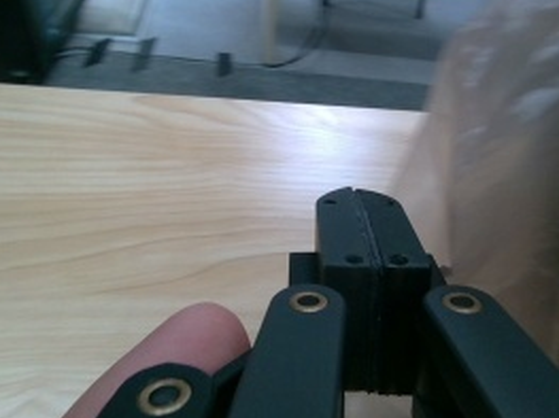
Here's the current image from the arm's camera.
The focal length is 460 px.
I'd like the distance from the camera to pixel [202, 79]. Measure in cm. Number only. 142
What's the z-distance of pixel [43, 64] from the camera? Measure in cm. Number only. 122
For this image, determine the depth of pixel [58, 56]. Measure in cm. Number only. 141
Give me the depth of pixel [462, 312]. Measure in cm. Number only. 7
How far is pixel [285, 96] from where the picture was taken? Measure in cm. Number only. 141
